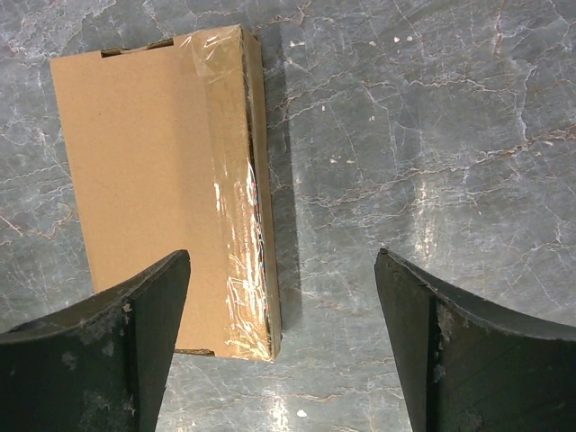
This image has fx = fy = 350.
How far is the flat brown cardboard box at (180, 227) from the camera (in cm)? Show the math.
Actual size ≈ 19.5 cm
Edges: (153, 44), (199, 354)
Apparent size = sqrt((199 - 153)^2 + (354 - 44)^2) = 313 px
Depth = focal length * actual size / apparent size = 350 * 19.5 / 313 = 21.8 cm
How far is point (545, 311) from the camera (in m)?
0.212
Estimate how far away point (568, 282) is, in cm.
20.5
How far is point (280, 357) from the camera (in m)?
0.263
